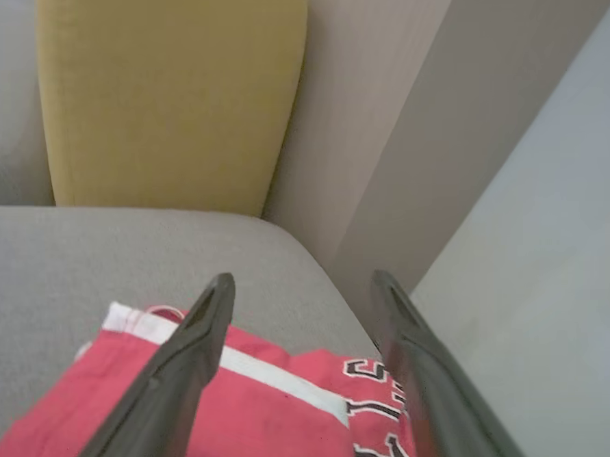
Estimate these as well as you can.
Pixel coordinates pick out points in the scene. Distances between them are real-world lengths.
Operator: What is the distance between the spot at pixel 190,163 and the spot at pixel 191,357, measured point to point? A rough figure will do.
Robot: roughly 42 cm
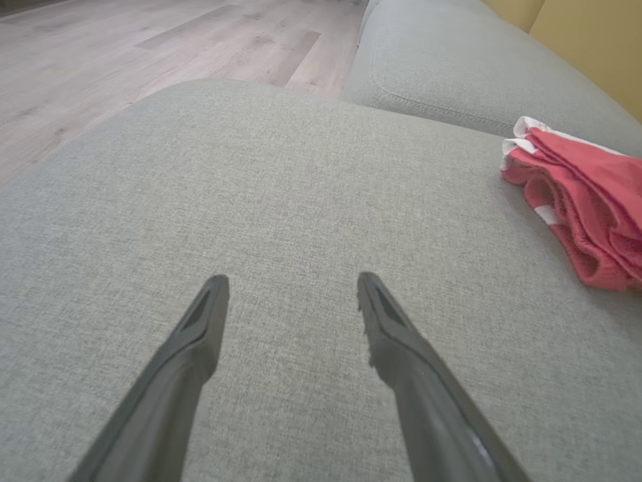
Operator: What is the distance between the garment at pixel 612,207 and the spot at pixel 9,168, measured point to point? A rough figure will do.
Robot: roughly 108 cm
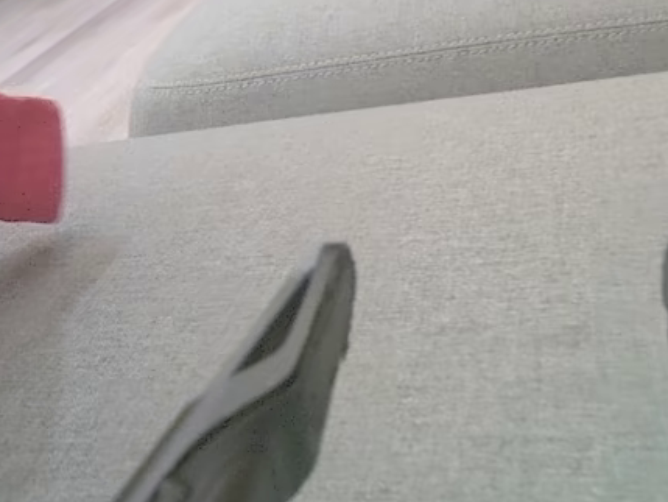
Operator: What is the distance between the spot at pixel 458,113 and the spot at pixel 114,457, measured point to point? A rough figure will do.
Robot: roughly 20 cm
